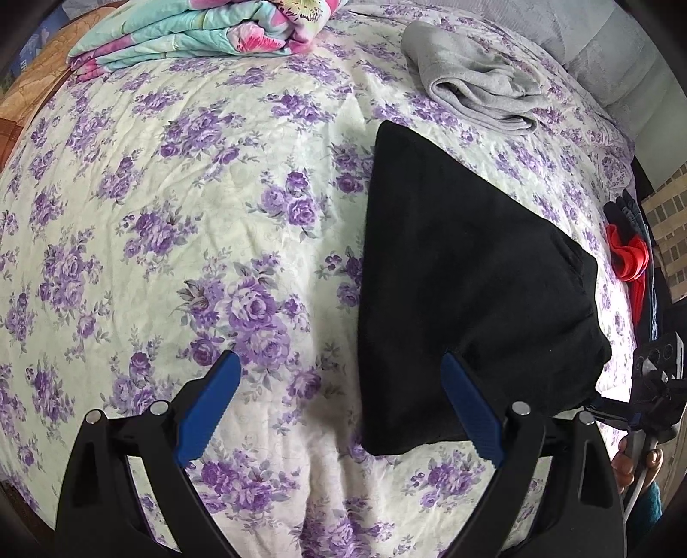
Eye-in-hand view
Depth comparison of the surface at <384, 475> and the surface at <512, 155>: the farther is the surface at <512, 155>.
The direct distance between the surface at <384, 475> and the surface at <319, 301> works out to 0.124 m.
As the crow flies, the surface at <255, 242> to the surface at <196, 211> is 0.048 m.
The surface at <336, 438> lies at a distance from the surface at <177, 241> of about 0.158 m.
Judging by eye, the surface at <336, 438> is 0.139 m from the camera.
